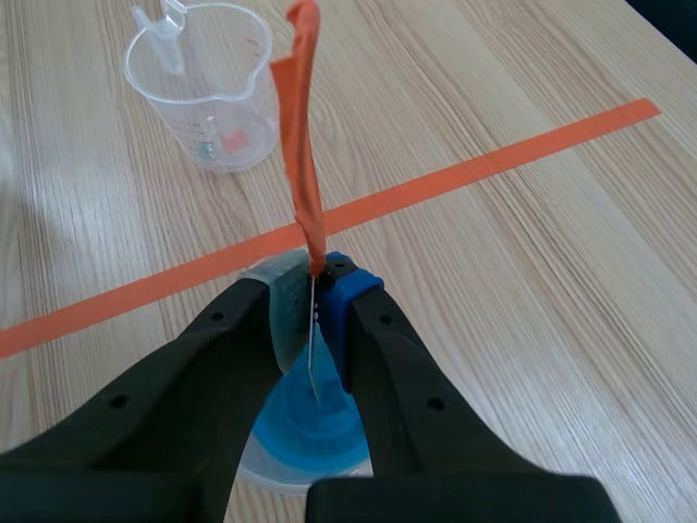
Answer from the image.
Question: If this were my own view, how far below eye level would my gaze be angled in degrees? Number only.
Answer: 65

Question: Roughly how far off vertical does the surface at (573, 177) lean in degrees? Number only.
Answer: 90

